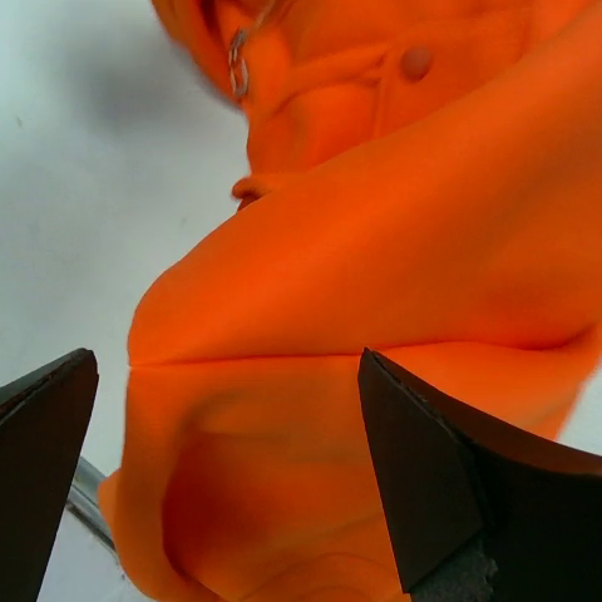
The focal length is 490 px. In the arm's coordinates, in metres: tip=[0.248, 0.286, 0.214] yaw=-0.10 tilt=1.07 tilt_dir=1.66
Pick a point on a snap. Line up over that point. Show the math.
Snap: at (417, 60)
Spot straight below the gripper: (239, 364)
Error right in the image ≈ 0.061 m
Error up in the image ≈ 0.160 m
Image right, in the arm's axes = (cos(yaw), sin(yaw)) = (cos(-0.10), sin(-0.10)) = (0.995, -0.100)
Image up, in the arm's axes = (-sin(yaw), cos(yaw)) = (0.100, 0.995)
Move = error right × image right + error up × image up = 0.061 × (0.995, -0.100) + 0.160 × (0.100, 0.995) = (0.077, 0.153) m
Target = tip + move = (0.248, 0.286) + (0.077, 0.153) = (0.325, 0.439) m
Distance to move = √(0.077² + 0.153²) = 0.171 m
Lined up before the move (within 0.02 m)? 0.171 ≥ 0.02, so no
